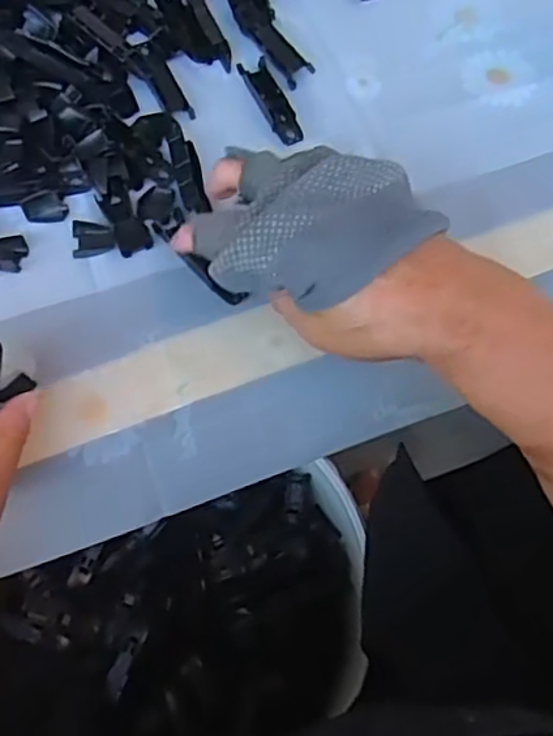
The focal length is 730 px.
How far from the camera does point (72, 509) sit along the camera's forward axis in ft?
1.192

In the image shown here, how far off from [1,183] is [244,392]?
178 millimetres

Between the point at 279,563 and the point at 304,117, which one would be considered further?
the point at 279,563

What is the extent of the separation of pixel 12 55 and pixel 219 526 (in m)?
0.369

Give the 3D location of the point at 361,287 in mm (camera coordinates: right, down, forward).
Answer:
(37, -35, 315)

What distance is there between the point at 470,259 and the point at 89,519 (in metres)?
0.222

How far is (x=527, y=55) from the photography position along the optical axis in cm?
45.8

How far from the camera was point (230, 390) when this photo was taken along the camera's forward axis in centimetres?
38.1

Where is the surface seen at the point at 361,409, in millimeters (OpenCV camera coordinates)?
(46, 22, 398)

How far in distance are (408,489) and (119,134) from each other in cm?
28.6

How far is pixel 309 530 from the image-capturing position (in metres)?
0.591

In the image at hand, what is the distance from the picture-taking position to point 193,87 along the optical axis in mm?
439

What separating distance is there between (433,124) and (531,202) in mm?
75

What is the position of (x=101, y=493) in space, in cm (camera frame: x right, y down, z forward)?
(-8.8, 6.2, 36.7)

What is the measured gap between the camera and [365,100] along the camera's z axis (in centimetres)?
44.0

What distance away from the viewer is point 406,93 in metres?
0.443

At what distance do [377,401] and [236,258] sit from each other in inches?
4.82

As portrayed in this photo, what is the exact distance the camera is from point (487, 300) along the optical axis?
0.310 metres

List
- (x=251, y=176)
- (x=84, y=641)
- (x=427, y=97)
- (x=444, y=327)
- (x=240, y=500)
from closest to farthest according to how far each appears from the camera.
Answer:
(x=444, y=327), (x=251, y=176), (x=427, y=97), (x=84, y=641), (x=240, y=500)

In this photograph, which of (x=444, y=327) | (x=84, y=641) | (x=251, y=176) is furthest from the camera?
(x=84, y=641)

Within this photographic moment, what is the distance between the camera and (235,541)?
0.581 meters

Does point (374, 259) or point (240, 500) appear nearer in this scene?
point (374, 259)

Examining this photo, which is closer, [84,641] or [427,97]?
[427,97]
